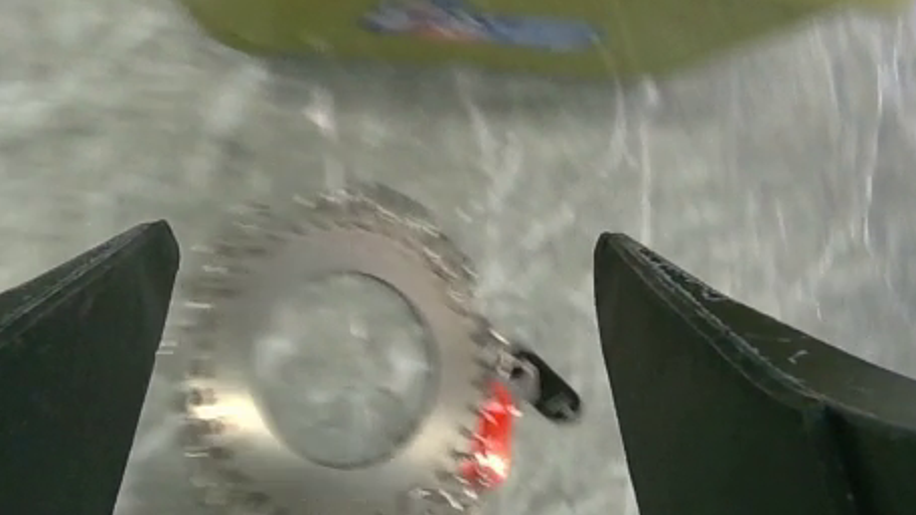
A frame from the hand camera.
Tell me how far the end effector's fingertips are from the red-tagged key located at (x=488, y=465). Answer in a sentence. Measured at the fingertips, my distance to the red-tagged key located at (x=488, y=465) is 26.5 cm.
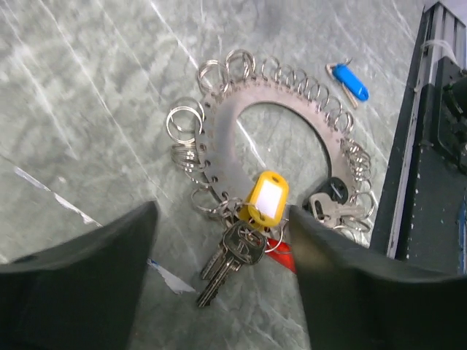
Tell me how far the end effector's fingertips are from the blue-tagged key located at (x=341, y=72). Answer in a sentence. Measured at the fingertips, my distance to the blue-tagged key located at (x=341, y=72) is 21.7 cm.
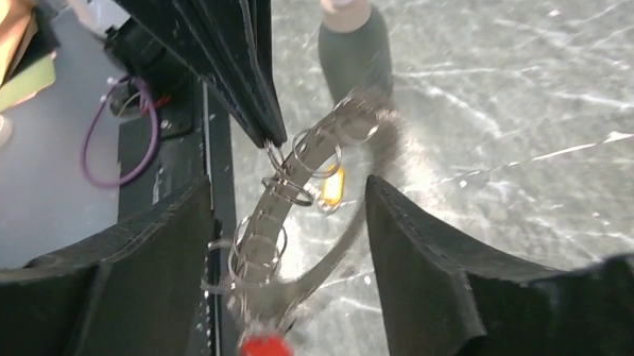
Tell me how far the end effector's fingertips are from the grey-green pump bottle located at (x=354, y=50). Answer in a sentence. Measured at the fingertips, my distance to the grey-green pump bottle located at (x=354, y=50) is 28.7 cm.
